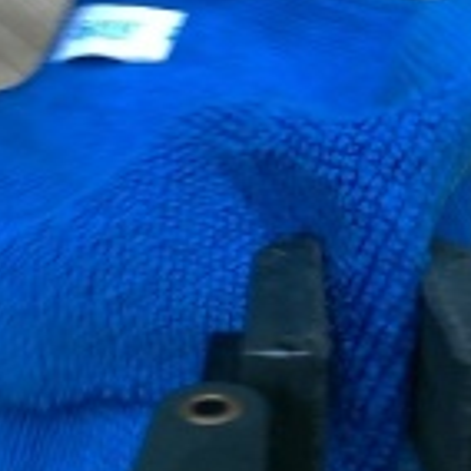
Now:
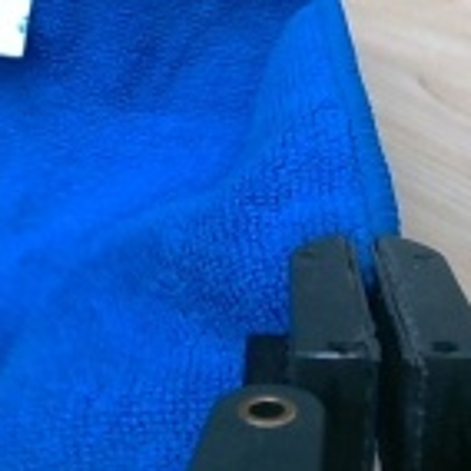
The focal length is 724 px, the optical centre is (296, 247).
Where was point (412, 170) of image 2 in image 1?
out of view
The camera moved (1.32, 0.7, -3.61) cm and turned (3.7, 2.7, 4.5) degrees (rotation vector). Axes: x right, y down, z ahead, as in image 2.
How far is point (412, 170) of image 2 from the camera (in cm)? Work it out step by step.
In image 1: out of view, so can't triangulate
Estimated depth ≈ 23.4 cm
